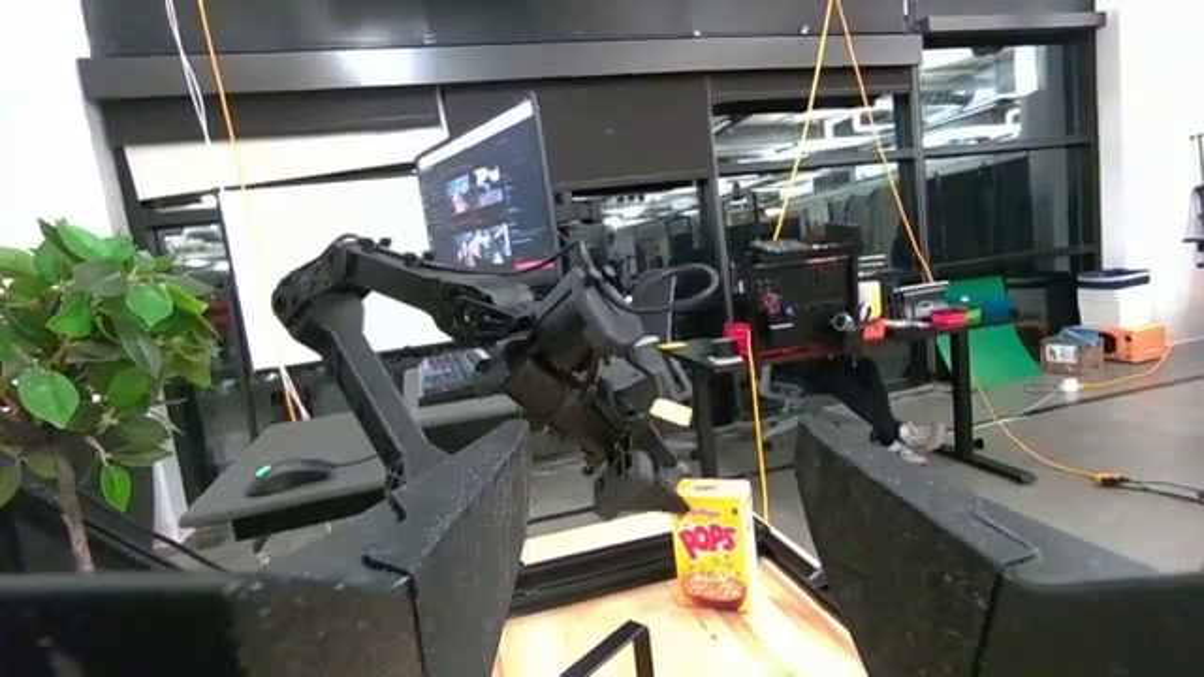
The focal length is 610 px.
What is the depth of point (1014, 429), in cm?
339.1
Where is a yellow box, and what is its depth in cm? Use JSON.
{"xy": [712, 529], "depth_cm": 60.3}
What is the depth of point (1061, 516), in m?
2.434
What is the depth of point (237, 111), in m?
3.143
